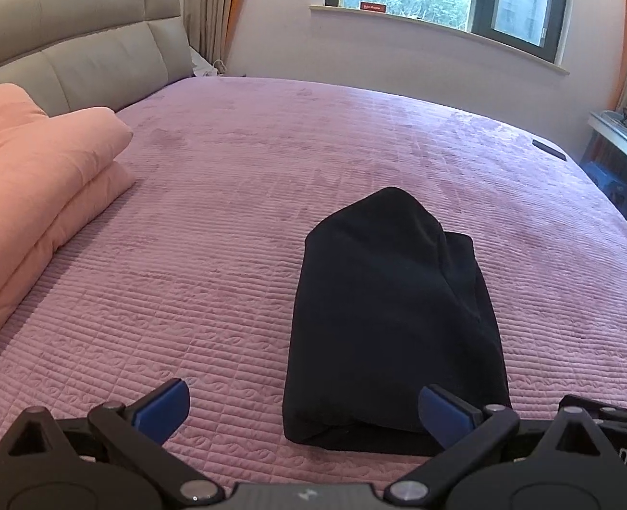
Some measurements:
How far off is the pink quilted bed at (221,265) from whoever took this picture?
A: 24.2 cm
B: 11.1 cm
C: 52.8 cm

C

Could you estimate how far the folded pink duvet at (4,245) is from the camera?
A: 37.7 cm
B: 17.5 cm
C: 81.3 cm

A

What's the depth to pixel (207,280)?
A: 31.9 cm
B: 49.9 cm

B

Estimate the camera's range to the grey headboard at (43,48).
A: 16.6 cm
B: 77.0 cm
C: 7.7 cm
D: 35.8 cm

B

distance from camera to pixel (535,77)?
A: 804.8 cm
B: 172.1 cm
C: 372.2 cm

B

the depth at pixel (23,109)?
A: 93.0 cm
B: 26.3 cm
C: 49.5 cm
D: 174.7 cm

C

